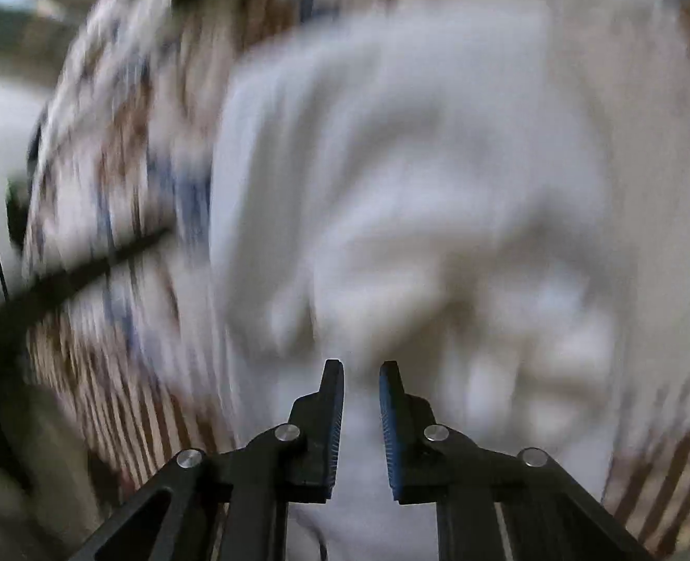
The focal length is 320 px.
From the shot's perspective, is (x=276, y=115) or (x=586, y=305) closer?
(x=586, y=305)

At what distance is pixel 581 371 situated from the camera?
4.99 inches

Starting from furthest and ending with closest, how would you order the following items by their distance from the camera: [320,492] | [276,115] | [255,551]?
[276,115] → [320,492] → [255,551]

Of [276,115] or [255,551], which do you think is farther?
[276,115]

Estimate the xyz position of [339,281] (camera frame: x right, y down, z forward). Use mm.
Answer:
(-3, 0, 181)

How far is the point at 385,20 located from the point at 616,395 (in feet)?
0.868

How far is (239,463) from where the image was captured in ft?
0.225

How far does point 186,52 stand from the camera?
0.832 ft

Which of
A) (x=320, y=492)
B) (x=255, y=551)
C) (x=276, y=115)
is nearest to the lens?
(x=255, y=551)

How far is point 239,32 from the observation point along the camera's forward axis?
0.735 ft

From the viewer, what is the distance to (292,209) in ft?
0.629

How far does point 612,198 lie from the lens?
119 mm

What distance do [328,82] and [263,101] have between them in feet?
0.147

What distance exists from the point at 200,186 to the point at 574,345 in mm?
281

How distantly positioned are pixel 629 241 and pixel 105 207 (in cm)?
48.9

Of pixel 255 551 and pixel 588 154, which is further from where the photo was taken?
pixel 588 154

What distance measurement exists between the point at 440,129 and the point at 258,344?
0.177 metres

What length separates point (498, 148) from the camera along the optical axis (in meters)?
0.141

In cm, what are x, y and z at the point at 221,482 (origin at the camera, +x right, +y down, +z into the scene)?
(-3.1, 4.9, 6.3)

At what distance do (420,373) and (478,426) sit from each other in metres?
0.044

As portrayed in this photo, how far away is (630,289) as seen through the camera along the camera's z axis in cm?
11.5

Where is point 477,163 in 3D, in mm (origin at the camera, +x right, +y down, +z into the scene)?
(67, -60, 146)

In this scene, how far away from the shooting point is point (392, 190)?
16.4 centimetres
